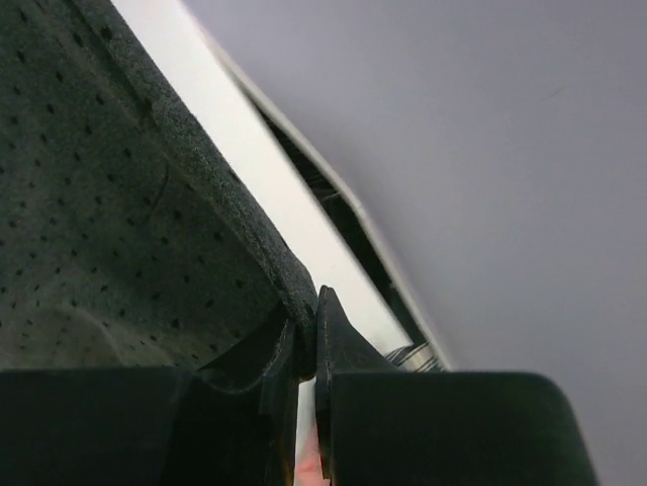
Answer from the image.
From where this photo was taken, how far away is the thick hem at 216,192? 0.123m
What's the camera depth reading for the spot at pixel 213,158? 0.123m
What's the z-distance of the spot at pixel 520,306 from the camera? 0.531m
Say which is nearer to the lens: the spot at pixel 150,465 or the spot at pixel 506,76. the spot at pixel 150,465
